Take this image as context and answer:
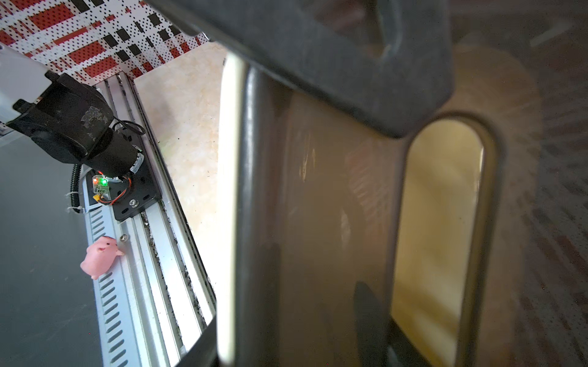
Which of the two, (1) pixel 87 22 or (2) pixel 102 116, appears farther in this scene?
(1) pixel 87 22

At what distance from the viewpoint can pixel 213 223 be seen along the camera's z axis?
12.24 inches

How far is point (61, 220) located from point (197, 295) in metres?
0.283

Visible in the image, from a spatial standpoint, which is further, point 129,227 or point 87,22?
point 87,22

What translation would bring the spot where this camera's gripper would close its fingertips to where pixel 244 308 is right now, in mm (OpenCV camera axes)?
(-13, -21, -44)

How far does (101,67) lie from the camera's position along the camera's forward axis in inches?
19.70

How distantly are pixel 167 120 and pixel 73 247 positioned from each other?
0.250 meters

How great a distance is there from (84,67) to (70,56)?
0.027 metres

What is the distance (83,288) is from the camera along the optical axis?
0.939ft

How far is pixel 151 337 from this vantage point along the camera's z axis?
0.249 metres

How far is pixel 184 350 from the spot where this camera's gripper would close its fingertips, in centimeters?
23.7

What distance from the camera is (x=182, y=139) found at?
1.298ft

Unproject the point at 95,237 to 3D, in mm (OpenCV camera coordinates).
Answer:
(-312, 83, 319)

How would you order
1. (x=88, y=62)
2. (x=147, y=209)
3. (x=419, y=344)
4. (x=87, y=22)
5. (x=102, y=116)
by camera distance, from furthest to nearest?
1. (x=88, y=62)
2. (x=87, y=22)
3. (x=147, y=209)
4. (x=102, y=116)
5. (x=419, y=344)

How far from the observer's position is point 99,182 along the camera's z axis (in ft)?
1.131

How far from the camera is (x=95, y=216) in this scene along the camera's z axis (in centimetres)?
33.6

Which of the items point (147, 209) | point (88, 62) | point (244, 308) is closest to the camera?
point (244, 308)

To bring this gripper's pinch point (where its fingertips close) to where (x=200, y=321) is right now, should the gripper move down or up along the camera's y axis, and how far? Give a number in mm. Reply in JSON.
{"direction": "down", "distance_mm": 112}

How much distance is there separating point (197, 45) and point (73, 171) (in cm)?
41.8

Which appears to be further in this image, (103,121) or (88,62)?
(88,62)

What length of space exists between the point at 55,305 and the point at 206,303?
21.5 cm

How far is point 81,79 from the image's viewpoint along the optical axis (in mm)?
495

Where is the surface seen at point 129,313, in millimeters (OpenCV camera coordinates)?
(-215, 160, 264)

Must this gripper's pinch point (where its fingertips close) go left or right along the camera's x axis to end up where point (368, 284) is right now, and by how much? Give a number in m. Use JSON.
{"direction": "right", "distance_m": 0.020}

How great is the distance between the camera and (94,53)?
479 mm

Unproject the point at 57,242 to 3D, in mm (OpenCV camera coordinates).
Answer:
(-376, 91, 323)

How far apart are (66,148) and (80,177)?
0.164 metres
